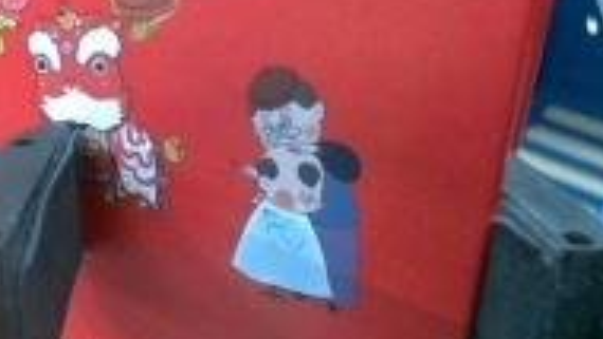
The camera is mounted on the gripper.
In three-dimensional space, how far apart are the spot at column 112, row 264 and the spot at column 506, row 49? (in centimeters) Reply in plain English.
The distance of the spot at column 112, row 264 from the spot at column 506, row 49 is about 6.2 cm.
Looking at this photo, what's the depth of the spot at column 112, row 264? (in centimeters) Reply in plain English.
From the lens, the spot at column 112, row 264 is about 10.2 cm away.
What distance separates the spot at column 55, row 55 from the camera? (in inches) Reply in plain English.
The spot at column 55, row 55 appears at a camera distance of 3.5 in.
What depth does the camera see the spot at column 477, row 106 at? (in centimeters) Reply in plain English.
The range from the camera to the spot at column 477, row 106 is 7.9 cm.
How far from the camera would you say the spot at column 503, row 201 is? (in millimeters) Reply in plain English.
The camera is separated from the spot at column 503, row 201 by 86 mm.
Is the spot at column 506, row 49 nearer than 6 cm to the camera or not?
No
